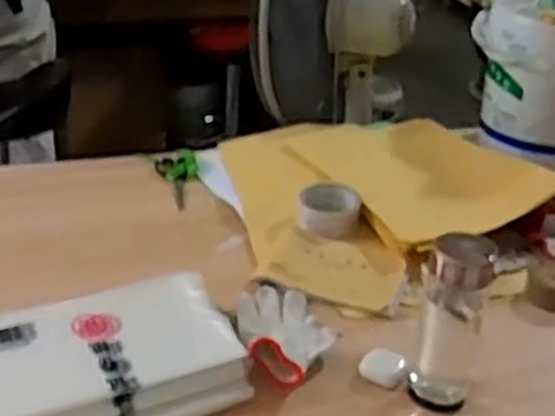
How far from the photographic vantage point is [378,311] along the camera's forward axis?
105.6 centimetres

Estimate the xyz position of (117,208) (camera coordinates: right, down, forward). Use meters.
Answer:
(-0.237, 0.000, 1.285)

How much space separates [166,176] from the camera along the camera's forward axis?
4.382ft

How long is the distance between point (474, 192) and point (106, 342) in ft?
2.018

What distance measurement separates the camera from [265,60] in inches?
57.15

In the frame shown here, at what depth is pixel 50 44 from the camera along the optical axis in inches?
91.70

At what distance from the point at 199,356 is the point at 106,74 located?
214.4cm

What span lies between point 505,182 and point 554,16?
0.270 meters

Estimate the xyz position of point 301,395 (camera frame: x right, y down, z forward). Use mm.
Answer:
(26, 198, 905)

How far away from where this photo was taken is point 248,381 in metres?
0.886

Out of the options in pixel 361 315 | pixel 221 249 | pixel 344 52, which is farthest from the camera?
pixel 344 52

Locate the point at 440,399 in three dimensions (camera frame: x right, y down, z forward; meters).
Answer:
(0.175, 0.206, 0.915)

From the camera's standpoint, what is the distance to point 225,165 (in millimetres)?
1356

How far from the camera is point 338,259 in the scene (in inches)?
44.68

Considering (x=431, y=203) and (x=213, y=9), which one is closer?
(x=431, y=203)

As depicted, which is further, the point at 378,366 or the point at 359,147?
the point at 359,147

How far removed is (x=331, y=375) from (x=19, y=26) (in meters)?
1.609

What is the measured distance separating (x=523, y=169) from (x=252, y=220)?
0.396m

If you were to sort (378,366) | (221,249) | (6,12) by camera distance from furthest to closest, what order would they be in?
(6,12), (221,249), (378,366)

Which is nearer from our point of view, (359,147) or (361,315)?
(361,315)

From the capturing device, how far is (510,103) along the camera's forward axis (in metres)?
1.416

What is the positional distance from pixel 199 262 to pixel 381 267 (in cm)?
24.6

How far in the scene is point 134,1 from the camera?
2673 mm
